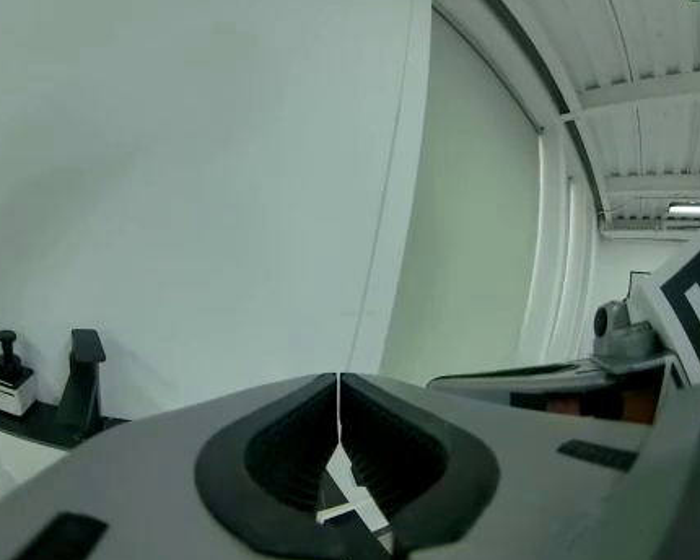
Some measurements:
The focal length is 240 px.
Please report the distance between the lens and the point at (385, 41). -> 50.5 cm
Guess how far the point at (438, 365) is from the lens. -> 95.3 cm
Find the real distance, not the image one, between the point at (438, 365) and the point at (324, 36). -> 114.4 cm
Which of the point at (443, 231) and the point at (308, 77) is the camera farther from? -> the point at (443, 231)
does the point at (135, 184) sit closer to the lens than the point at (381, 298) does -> yes
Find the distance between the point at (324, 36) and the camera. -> 41.8 cm
